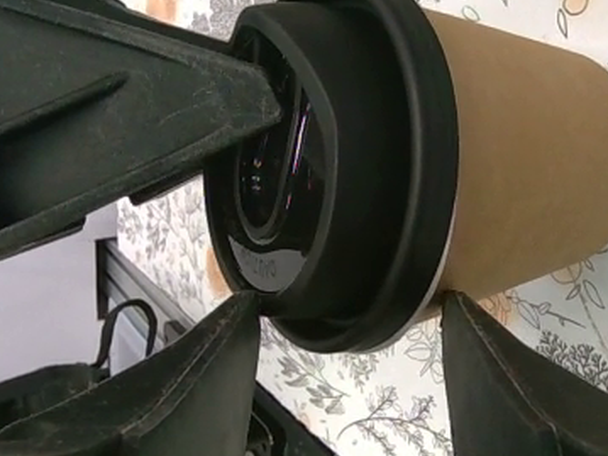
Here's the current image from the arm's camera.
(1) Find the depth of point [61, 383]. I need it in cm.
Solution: Point [61, 383] sits about 43 cm away.
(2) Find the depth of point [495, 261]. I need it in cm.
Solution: Point [495, 261] sits about 14 cm away.
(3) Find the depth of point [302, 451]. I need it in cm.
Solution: Point [302, 451] sits about 39 cm away.
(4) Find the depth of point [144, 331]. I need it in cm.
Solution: Point [144, 331] sits about 62 cm away.
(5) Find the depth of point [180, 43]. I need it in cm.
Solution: Point [180, 43] sits about 15 cm away.
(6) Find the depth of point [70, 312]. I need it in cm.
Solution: Point [70, 312] sits about 75 cm away.
